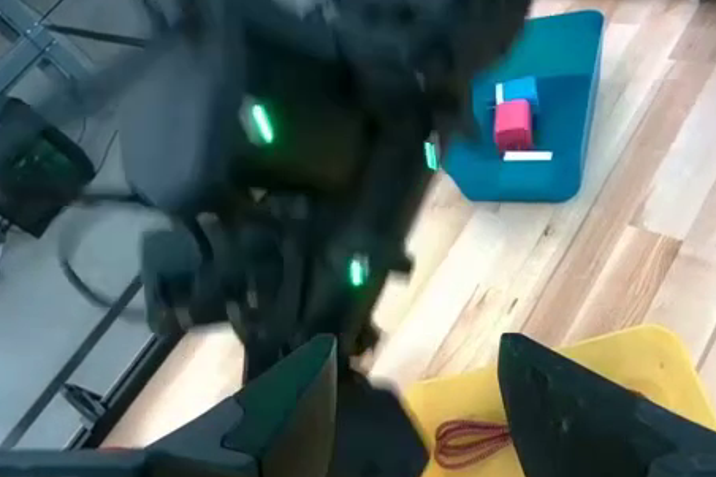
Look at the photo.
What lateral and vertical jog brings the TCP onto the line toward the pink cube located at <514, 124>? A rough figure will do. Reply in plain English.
You point straight at the pink cube located at <514, 124> after moving 5 inches right and 1 inch up.
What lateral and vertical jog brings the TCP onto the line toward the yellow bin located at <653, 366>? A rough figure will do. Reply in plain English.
You point straight at the yellow bin located at <653, 366> after moving 7 inches right and 5 inches down.
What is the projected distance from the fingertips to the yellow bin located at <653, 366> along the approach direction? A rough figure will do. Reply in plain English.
The remaining forward travel before the fingers are even with the yellow bin located at <653, 366> is 9 inches.
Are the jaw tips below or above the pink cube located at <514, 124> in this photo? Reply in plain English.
The jaw tips appear below the pink cube located at <514, 124> in the photo.
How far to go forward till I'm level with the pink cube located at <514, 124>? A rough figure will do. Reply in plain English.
Along the gripper's pointing direction, the pink cube located at <514, 124> lies ahead of the fingertips by 16 inches.
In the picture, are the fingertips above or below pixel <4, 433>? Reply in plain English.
The fingertips appear above pixel <4, 433> in the picture.
